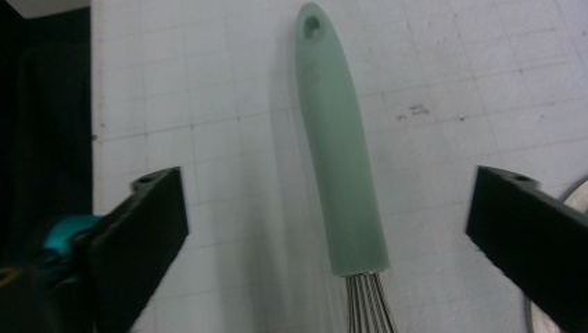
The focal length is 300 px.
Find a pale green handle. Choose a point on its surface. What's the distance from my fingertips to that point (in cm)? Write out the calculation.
Where the fingertips would meet: pixel (317, 183), depth: about 11.2 cm
Pale green handle: pixel (358, 253), depth: about 11.0 cm
Forward = object depth - fingertip depth = 11.0 - 11.2 = -0.2 cm
Right of the fingertips: about 1.5 cm
Down from the fingertips: about 2.5 cm
Total distance = sqrt(forward^2 + right^2 + down^2) = sqrt((-0.2)^2 + 1.5^2 + 2.5^2) = 2.9 cm
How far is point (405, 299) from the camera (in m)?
0.127
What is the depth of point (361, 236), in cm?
11.2
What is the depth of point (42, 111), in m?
0.280
